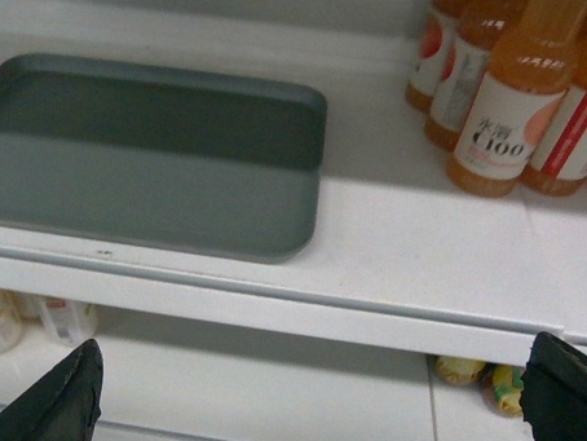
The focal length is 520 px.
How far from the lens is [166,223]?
0.400m

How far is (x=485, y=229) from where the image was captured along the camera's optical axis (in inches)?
17.39

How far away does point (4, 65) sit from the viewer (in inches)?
21.45

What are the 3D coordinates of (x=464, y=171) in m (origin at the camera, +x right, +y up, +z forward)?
(0.149, 0.043, 0.466)

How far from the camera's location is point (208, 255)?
0.387 m

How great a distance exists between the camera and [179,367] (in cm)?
62.4

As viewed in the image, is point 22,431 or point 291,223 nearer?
point 22,431

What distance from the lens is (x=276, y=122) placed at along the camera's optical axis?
20.66 inches

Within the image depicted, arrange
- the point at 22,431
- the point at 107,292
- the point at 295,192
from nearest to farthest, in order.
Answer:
the point at 22,431
the point at 107,292
the point at 295,192

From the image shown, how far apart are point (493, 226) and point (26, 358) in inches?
21.46

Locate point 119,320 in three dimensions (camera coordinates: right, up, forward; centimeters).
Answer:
(-22.7, -13.0, 66.1)

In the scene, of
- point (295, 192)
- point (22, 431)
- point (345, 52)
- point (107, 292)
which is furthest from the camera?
point (345, 52)

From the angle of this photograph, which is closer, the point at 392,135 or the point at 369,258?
the point at 369,258

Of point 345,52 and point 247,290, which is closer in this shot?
point 247,290

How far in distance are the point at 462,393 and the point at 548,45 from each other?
0.415m

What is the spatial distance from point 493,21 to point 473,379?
0.420 metres

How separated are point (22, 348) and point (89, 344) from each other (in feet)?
2.022

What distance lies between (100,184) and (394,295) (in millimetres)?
254

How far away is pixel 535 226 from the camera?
451 mm

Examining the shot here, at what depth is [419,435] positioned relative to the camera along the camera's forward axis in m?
0.593

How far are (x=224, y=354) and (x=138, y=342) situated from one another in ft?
0.359

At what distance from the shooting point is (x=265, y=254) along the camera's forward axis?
15.02 inches

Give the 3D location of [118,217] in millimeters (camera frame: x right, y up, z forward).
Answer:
(-137, 2, 398)
